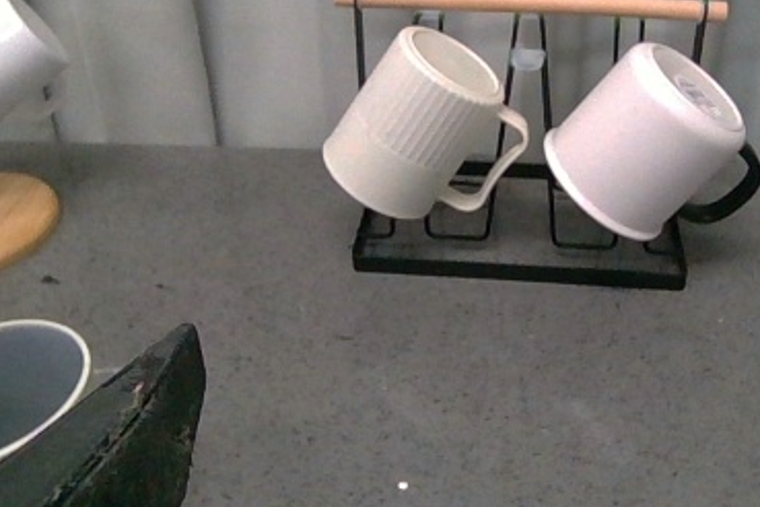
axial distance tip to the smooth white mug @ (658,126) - 33 cm
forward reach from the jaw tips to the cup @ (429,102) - 35 cm
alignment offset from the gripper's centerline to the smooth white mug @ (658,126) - 10 cm to the right and 14 cm down
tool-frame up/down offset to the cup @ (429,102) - 14 cm down
